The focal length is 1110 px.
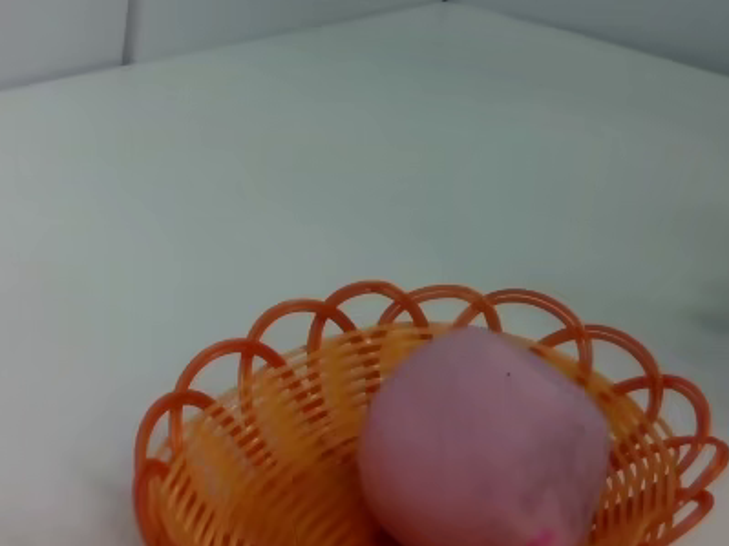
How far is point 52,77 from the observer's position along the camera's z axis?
1.898 ft

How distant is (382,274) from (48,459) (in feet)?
0.579

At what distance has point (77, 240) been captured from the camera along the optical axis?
42.4cm

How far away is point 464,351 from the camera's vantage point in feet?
0.933

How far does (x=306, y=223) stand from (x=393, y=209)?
5.0cm

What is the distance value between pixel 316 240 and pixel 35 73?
0.205 m

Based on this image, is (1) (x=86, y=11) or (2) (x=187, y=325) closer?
(2) (x=187, y=325)

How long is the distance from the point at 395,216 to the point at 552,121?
203 millimetres

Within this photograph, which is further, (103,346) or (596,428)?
(103,346)

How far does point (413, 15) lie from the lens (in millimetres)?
845

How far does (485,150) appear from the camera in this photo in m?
0.599

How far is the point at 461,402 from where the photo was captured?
27.4cm

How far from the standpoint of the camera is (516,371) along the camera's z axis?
0.281 m

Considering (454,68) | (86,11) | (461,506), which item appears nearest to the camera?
(461,506)

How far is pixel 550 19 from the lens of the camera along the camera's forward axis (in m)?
0.868

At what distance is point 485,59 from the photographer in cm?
76.5

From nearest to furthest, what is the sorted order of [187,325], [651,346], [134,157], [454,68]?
[187,325] → [651,346] → [134,157] → [454,68]

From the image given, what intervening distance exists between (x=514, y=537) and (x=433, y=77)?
47.6cm

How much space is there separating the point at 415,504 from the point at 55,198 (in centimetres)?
24.4

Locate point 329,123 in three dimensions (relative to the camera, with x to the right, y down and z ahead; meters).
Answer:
(-0.019, -0.081, 0.595)

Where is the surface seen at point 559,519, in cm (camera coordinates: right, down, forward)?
(4.6, 5.9, 27.4)

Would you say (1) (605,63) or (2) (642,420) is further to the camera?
(1) (605,63)

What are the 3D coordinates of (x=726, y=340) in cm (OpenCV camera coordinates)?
(14.0, 2.6, 45.0)
